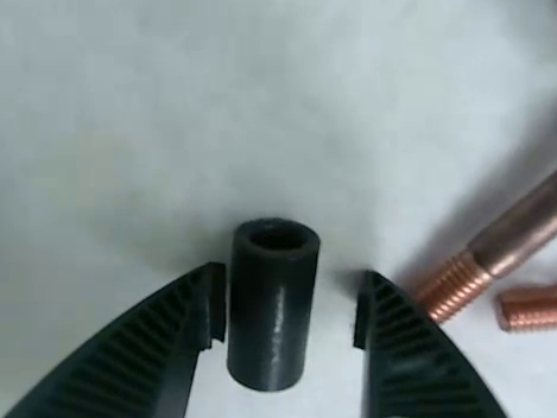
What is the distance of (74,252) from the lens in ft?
0.424

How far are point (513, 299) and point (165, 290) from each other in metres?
0.082

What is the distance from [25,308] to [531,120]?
129 mm

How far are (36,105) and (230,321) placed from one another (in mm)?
67

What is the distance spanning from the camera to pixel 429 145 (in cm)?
11.9

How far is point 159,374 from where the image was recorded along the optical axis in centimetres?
9.5

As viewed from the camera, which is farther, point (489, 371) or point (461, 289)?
point (489, 371)

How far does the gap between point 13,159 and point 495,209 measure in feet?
0.363

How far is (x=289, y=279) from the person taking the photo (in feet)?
0.387

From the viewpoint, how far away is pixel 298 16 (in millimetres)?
107

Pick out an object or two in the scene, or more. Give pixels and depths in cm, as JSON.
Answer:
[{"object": "sleeve", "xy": [274, 302], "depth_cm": 12.0}]

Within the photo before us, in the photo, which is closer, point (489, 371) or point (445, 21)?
point (445, 21)

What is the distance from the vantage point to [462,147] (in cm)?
11.9

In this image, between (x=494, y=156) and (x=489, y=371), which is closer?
(x=494, y=156)

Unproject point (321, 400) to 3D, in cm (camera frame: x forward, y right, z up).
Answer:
(15.2, 1.2, -5.4)

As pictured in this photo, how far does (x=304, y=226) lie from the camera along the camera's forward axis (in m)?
0.126

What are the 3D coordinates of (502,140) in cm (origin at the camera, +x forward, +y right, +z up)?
(11.8, 4.9, 1.5)

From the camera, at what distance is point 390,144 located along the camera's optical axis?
11.8 cm
